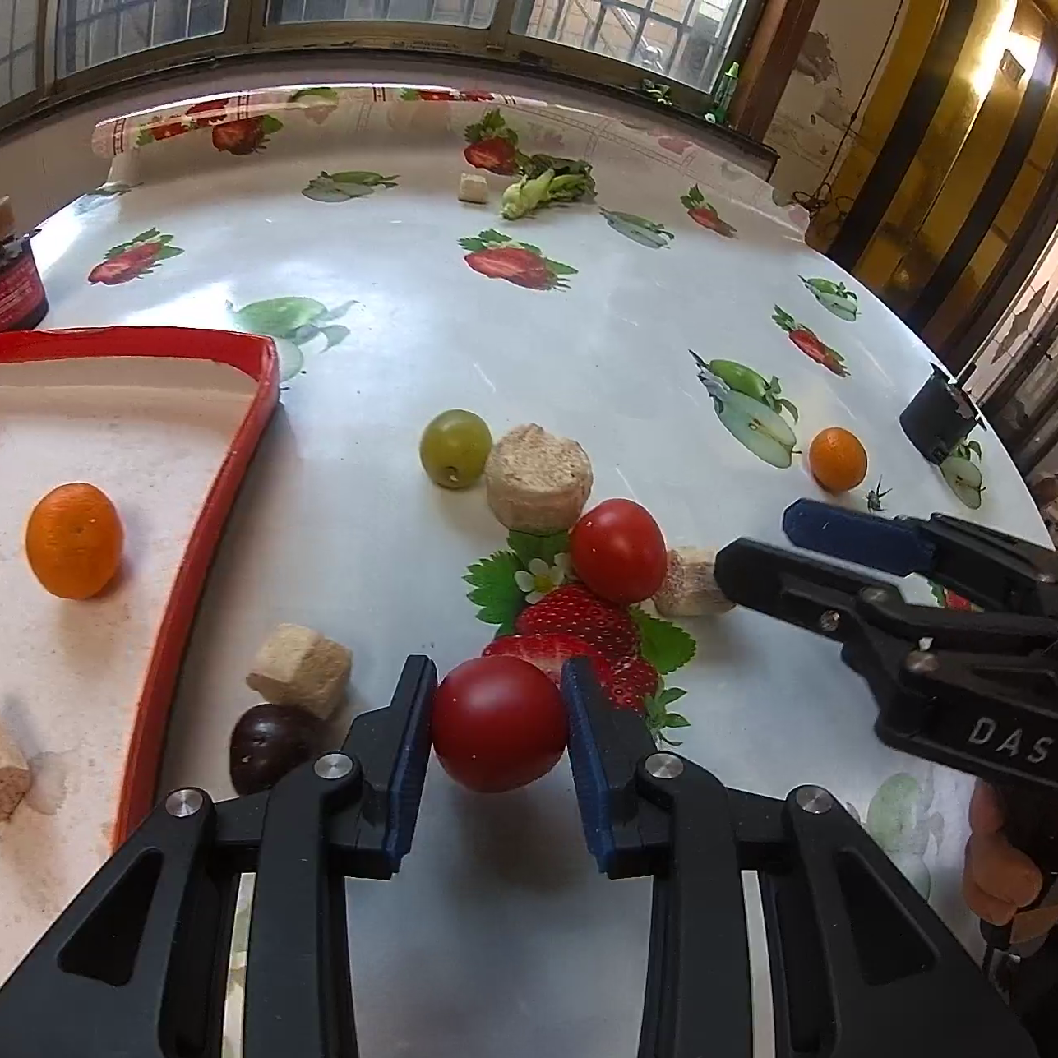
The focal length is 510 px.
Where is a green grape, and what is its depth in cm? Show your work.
Pixel: (455, 448)
Edges: (440, 487), (467, 410)
Span in pixels = √((467 - 440)² + (487 - 410)²) = 82 px
Actual span ≈ 2.8 cm
Depth = focal length · actual span / span in pixels = 510 · 2.8 / 82 = 17.4 cm
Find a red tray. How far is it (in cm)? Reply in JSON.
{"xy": [193, 575], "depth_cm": 12.0}
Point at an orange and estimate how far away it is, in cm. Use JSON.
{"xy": [73, 551], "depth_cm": 11.0}
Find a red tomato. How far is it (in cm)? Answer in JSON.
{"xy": [499, 723], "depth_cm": 10.0}
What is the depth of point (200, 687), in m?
0.124
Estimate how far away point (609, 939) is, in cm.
10.7
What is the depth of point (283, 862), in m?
0.054
